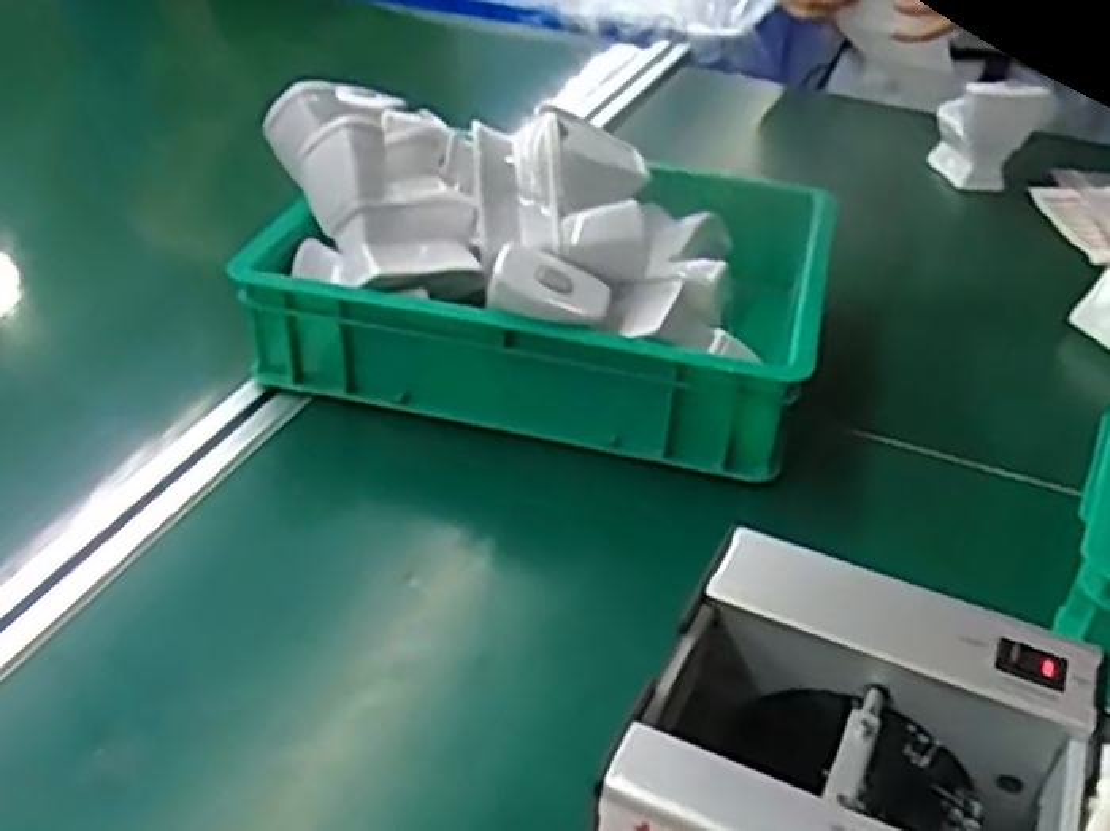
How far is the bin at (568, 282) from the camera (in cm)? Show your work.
Edge pixels: (232, 259), (813, 374)
Physical size ≈ 37.7 cm
Size in the image = √((813 − 232)² + (374 − 259)²) = 592 px
Focal length ≈ 1120 px
Depth = focal length × physical size ÷ size in the image = 1120 × 37.7 ÷ 592 = 71.3 cm
